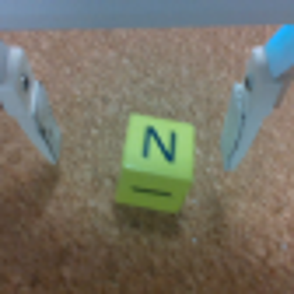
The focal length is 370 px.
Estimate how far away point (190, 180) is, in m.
0.17
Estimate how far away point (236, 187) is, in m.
0.21
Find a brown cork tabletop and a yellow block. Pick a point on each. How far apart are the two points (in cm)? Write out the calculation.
Brown cork tabletop: pixel (71, 229), depth ≈ 18.2 cm
Yellow block: pixel (155, 166), depth ≈ 16.6 cm
Gap in the image plane ≈ 5.2 cm
Depth gap = 18.2 − 16.6 = 1.6 cm
Total distance = √(gap in the image plane² + depth gap²) = √(5.2² + 1.6²) = 5.4 cm
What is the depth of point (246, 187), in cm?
21.6
